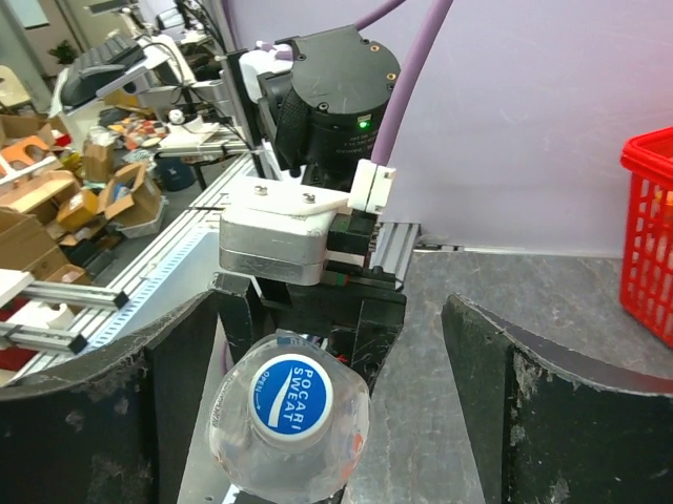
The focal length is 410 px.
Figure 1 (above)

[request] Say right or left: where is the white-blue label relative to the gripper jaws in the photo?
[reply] Left
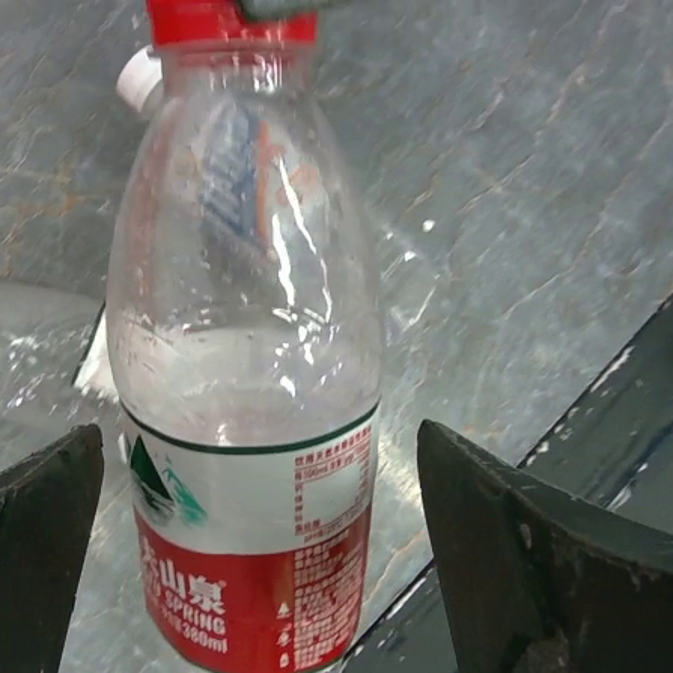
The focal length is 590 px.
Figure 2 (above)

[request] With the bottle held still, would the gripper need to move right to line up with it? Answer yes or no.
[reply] No
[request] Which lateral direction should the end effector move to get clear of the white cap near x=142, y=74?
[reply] Right
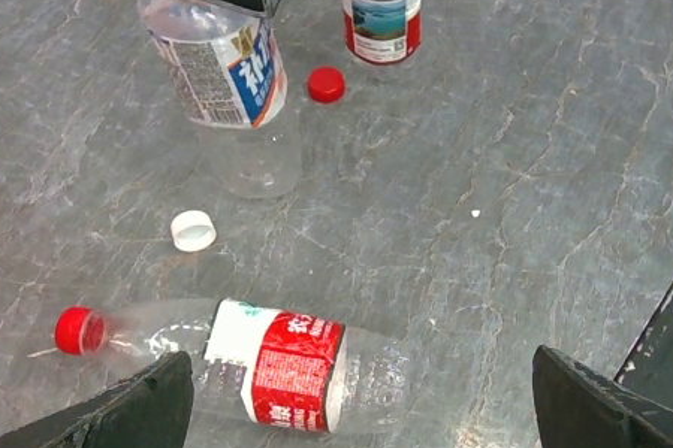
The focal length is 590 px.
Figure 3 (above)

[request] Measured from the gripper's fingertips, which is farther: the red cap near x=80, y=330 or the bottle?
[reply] The red cap
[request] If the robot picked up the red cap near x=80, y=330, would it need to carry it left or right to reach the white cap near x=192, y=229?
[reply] Right
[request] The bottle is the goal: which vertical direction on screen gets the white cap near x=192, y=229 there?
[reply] Down
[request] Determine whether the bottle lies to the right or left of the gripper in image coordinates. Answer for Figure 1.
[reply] Left
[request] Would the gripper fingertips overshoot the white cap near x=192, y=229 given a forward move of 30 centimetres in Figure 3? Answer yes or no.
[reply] Yes
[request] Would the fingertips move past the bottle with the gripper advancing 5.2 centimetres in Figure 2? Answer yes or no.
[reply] No
